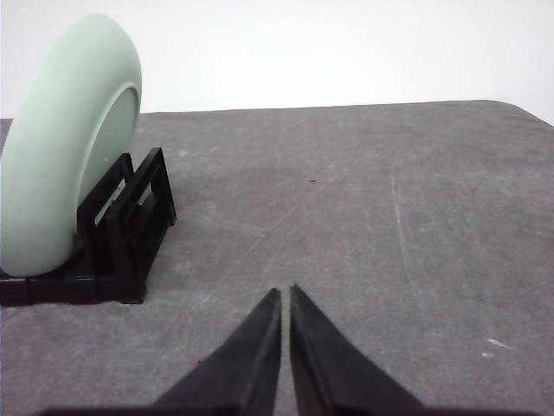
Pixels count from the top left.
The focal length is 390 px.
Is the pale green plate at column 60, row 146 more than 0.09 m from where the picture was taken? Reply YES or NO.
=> YES
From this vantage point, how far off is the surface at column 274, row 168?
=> Approximately 0.493 m.
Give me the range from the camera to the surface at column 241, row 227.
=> Around 0.381 m.
